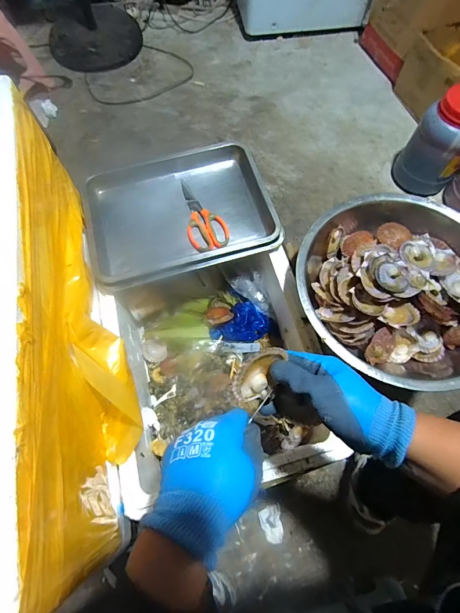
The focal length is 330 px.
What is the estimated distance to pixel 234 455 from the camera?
0.32 meters

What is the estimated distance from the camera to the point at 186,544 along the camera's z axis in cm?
26.1

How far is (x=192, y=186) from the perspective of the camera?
0.75 meters

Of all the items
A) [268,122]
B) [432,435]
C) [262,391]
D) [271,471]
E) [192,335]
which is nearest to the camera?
[432,435]

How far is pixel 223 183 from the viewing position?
0.77 metres

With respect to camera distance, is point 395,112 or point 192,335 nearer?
point 192,335

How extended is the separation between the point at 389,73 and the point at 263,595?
1.77 m

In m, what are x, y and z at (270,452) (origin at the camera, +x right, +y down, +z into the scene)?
(0.079, 0.280, 0.639)

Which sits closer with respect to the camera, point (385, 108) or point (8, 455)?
point (8, 455)

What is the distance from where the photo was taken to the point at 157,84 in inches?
52.84

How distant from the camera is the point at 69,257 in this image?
534 millimetres

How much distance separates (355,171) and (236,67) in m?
0.72

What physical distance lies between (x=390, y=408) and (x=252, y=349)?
1.312 ft

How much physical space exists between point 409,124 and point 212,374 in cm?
120.2

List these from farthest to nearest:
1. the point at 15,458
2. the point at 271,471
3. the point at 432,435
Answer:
the point at 271,471
the point at 432,435
the point at 15,458

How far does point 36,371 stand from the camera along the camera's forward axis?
0.35 m

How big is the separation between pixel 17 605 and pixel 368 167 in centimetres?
133.2

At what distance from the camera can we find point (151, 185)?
2.538ft

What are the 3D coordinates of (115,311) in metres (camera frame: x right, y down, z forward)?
(-0.228, 0.010, 0.663)

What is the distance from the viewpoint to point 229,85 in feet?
4.49

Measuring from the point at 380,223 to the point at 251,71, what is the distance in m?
1.09

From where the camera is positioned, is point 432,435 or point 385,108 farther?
point 385,108

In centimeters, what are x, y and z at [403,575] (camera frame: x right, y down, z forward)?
(36.0, 55.8, 69.1)
